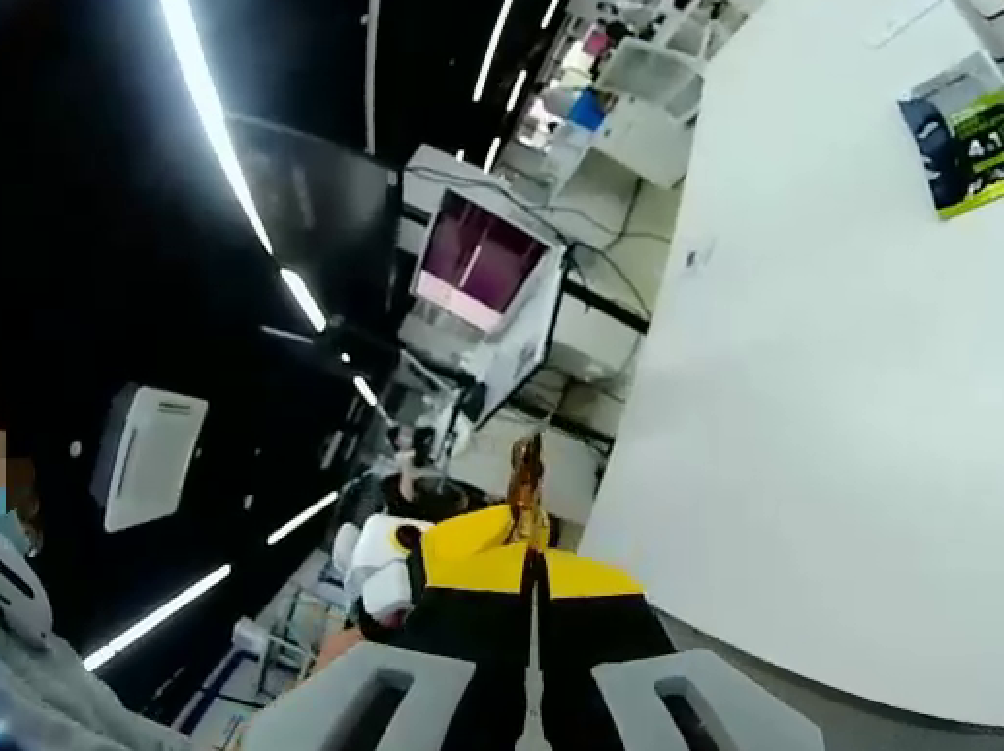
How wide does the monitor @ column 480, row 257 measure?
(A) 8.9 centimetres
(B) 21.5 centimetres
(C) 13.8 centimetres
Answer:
B
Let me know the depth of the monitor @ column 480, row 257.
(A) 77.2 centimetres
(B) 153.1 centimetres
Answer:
A
